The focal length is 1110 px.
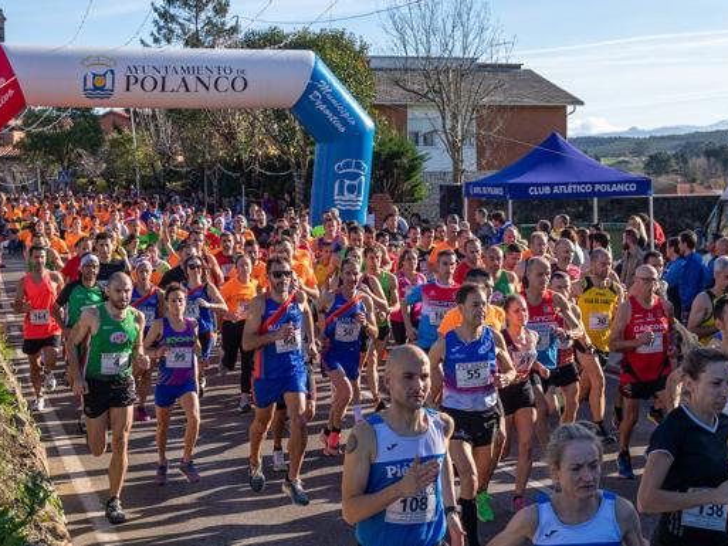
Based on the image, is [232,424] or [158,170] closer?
[232,424]

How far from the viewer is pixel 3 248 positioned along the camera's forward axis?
119ft

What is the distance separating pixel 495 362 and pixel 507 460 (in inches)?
88.4

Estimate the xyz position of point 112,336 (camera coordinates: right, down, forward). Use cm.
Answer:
(-181, 46, 795)

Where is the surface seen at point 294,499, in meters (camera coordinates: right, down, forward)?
(-0.51, 1.67, 8.11)

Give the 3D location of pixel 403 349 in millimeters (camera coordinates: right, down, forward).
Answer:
(168, 324, 4671)

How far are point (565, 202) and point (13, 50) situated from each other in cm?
1841

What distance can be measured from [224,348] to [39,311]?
2.18 metres

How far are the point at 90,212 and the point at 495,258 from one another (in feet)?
63.8

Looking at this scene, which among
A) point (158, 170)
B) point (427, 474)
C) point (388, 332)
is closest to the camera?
point (427, 474)

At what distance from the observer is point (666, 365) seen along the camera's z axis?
8943 mm

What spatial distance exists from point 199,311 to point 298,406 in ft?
12.3

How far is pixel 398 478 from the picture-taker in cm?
460

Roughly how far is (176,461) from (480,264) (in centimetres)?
396

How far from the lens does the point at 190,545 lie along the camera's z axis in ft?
23.6

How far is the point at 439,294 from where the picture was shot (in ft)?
33.4

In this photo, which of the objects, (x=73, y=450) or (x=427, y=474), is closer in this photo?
(x=427, y=474)

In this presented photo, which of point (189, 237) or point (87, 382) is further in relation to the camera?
point (189, 237)

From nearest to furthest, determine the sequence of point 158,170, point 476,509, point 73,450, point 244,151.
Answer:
1. point 476,509
2. point 73,450
3. point 244,151
4. point 158,170

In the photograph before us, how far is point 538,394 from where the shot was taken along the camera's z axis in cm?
836

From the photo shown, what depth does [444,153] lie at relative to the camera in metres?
53.4

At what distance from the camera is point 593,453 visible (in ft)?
12.9

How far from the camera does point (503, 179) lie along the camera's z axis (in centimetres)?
1927
